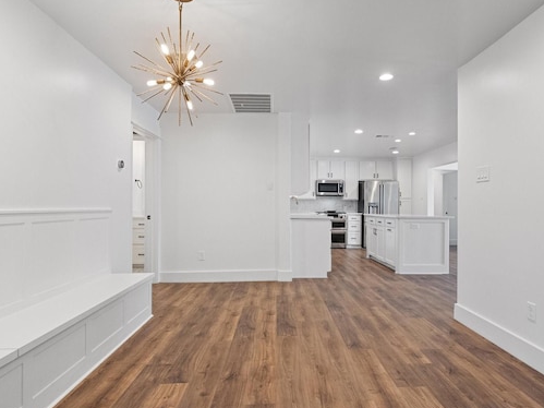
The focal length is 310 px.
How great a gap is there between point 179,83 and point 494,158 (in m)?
2.48

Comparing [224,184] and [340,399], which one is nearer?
[340,399]

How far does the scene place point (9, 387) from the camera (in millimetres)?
1461

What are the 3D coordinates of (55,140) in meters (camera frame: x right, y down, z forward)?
(-1.57, -0.47, 2.37)

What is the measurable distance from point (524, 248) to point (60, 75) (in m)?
3.59

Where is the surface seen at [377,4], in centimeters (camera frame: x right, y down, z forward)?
(70, -131, 200)

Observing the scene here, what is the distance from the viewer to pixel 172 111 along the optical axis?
441cm

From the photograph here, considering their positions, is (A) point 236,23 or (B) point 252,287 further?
(B) point 252,287

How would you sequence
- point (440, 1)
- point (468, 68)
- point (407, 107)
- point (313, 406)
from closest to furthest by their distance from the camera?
1. point (313, 406)
2. point (440, 1)
3. point (468, 68)
4. point (407, 107)

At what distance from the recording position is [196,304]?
342cm

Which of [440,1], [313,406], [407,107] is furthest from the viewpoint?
[407,107]

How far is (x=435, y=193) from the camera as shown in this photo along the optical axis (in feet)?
24.5

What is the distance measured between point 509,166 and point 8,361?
315cm

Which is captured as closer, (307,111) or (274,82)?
(274,82)

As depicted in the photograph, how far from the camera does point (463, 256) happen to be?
2.74 metres

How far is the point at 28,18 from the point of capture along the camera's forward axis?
2119 millimetres

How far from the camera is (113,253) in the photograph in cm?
317

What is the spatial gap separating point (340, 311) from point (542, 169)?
81.8 inches

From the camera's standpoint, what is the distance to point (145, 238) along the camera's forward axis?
14.6 feet

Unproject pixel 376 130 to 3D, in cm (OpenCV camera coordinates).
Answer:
(187, -131, 539)

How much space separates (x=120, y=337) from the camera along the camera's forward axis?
2.46 metres

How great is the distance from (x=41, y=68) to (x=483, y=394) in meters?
3.46

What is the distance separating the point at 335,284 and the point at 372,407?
269 cm
